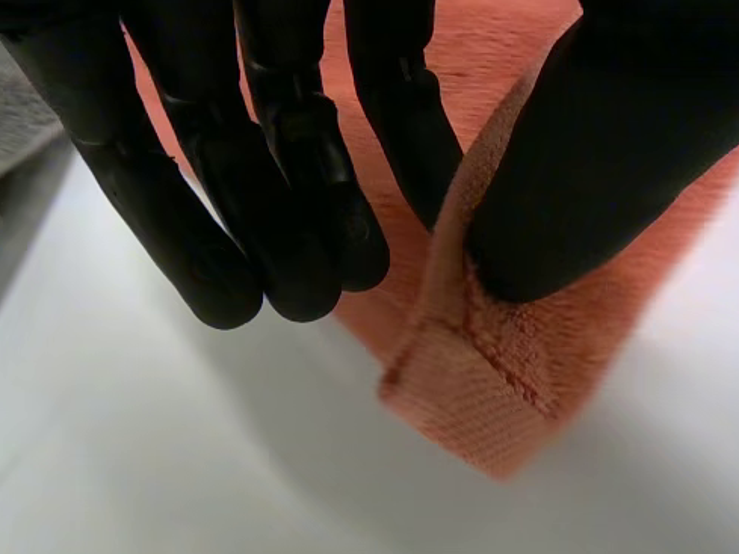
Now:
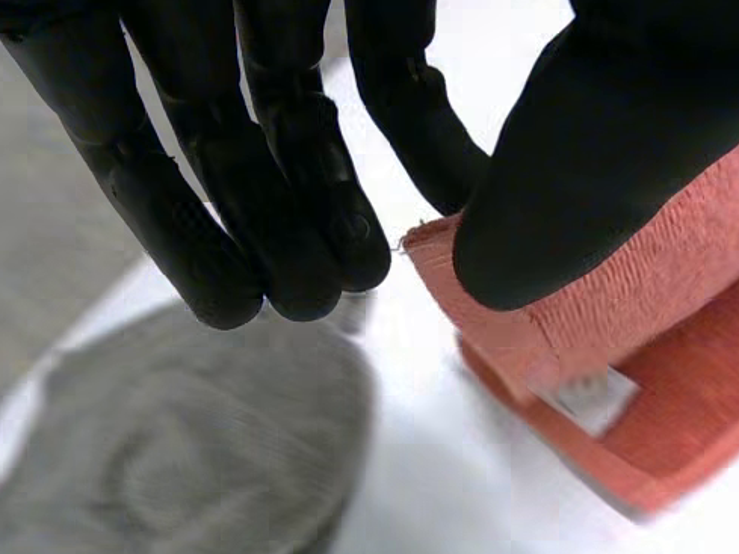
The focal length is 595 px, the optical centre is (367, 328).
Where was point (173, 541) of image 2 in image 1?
out of view
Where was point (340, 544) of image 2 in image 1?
[45, 215]
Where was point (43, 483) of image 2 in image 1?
out of view
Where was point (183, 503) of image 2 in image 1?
out of view
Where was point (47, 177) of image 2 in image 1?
out of view
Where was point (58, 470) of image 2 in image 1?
out of view
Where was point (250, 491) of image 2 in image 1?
out of view
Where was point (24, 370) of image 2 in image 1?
out of view
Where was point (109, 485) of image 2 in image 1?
out of view
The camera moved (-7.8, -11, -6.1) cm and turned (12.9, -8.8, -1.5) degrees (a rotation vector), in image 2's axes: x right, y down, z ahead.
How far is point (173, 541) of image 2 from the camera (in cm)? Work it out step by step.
Match in image 1: out of view, so can't triangulate
Depth ≈ 31.5 cm
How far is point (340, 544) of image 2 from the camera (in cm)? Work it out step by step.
Match in image 1: (45, 215)
Lens distortion: small
With the camera's turn undone = (45, 215) rotated by (-12.9, 8.8, 1.5) degrees = (161, 347)
Parallax in y = 347 - 544 = -197 px
Pixels from centre = 347 - 328 = 19 px
Depth = (focal length × move down - pixels from centre × move ahead) / parallax = (595 × (-11) - 19 × (-6.1)) / (-197) = (-6545 - (-115.9)) / (-197) = -6429.1 / (-197) = 32.6 cm
